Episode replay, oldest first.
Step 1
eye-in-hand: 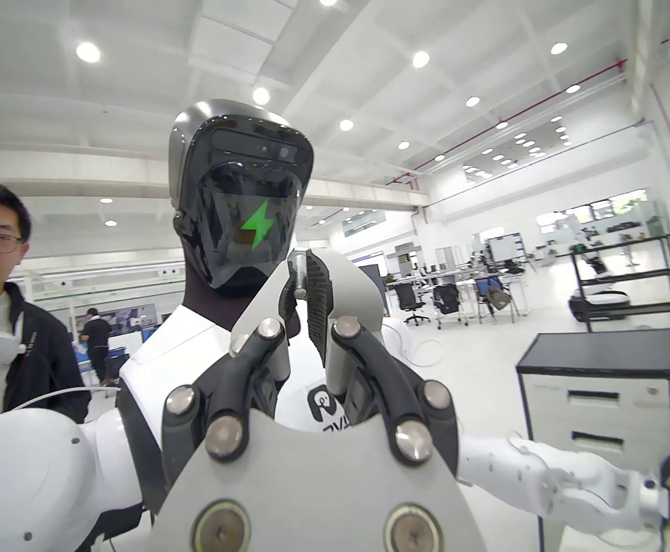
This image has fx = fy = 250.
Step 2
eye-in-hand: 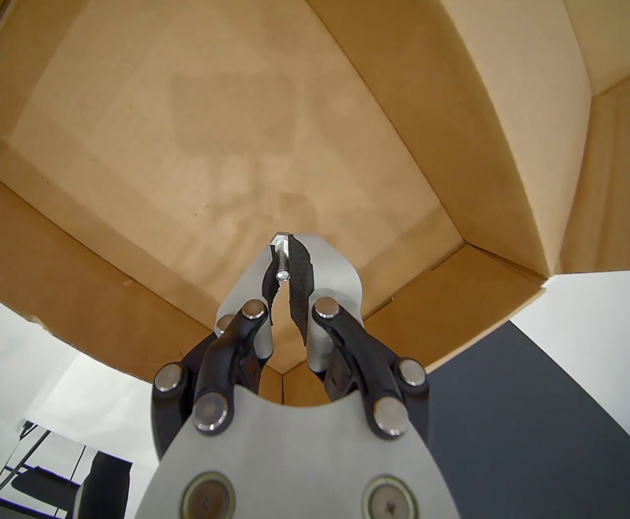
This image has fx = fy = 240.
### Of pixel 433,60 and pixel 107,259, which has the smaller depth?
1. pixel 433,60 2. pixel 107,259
1. pixel 433,60

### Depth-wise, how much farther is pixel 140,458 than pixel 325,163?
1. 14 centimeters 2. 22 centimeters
1. 14 centimeters

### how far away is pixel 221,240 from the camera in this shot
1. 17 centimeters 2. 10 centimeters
1. 17 centimeters

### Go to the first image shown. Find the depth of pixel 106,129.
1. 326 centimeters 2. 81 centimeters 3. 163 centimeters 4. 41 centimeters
1. 326 centimeters

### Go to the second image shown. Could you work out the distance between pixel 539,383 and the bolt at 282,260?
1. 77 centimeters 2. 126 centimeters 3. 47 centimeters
1. 77 centimeters

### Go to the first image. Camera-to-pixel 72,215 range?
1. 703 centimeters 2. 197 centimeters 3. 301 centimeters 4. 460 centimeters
4. 460 centimeters

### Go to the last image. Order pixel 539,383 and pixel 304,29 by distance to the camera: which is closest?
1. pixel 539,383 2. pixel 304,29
2. pixel 304,29

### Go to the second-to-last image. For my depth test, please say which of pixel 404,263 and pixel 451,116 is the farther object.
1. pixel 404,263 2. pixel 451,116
1. pixel 404,263

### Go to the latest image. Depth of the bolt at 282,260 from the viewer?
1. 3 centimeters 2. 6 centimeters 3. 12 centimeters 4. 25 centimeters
3. 12 centimeters

